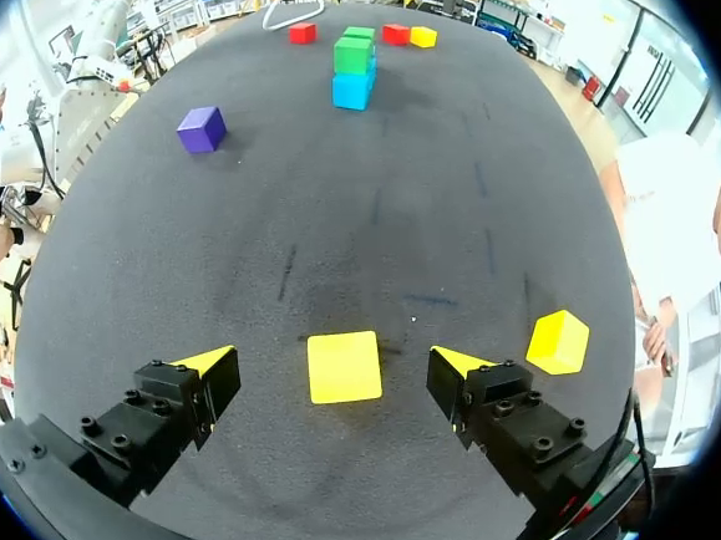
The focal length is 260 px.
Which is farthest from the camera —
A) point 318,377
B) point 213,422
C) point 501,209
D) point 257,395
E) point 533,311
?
point 501,209

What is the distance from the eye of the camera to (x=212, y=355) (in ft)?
0.285

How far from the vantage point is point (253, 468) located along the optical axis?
0.106 m

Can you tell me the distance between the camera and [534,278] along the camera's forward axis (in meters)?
0.161

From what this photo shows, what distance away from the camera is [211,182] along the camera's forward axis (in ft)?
0.566

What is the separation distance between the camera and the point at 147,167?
0.178 meters

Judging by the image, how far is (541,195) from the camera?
192mm

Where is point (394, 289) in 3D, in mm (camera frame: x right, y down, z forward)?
(19, 11, 152)

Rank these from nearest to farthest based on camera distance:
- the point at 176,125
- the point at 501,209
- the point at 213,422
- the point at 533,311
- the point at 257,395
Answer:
the point at 213,422 < the point at 257,395 < the point at 533,311 < the point at 501,209 < the point at 176,125

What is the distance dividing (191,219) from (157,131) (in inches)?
6.38

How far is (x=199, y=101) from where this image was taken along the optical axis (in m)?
0.217

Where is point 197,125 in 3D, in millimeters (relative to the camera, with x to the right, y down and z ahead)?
(-129, -116, 157)

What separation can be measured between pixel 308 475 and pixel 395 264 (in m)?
0.134

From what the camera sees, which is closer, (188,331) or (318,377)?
(318,377)

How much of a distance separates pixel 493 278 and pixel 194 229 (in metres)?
0.206

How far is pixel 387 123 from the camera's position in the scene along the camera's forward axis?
8.14 inches

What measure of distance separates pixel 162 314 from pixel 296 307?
0.092 metres

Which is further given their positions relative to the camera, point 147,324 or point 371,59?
point 371,59

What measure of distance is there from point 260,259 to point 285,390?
7.9 cm

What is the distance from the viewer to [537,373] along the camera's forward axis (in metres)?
0.136

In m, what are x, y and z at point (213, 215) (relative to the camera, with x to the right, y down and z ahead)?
(-0.103, -0.038, 0.162)

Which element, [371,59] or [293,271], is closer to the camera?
[293,271]

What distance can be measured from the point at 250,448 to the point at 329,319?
89 mm
